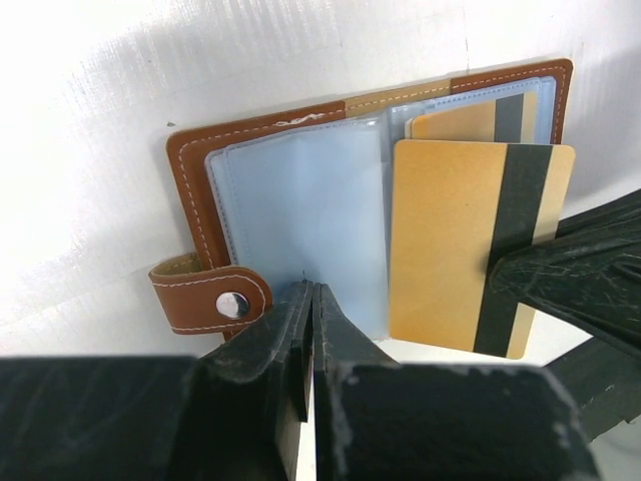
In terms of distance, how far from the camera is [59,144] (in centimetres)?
10.6

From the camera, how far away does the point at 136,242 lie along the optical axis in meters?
0.124

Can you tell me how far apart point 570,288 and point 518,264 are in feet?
0.057

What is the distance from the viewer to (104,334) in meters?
0.132

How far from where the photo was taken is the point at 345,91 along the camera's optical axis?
13.0 cm

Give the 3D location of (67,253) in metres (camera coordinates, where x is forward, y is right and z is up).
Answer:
(0.117, -0.078, -0.003)

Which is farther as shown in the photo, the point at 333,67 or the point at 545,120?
the point at 545,120

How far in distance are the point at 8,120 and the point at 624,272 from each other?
17.6cm

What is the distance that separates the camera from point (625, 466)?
384 mm

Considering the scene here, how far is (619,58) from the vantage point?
169 millimetres

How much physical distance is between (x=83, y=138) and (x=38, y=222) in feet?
0.092

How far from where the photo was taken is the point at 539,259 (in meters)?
0.125

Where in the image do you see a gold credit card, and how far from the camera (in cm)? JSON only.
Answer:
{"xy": [446, 241], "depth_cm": 14.1}

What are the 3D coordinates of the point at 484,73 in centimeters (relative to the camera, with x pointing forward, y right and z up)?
(14.6, 6.0, 6.4)

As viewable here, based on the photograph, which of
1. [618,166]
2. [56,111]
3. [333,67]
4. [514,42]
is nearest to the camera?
[56,111]

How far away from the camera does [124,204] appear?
11.8 cm

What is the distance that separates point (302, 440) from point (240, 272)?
0.062 m
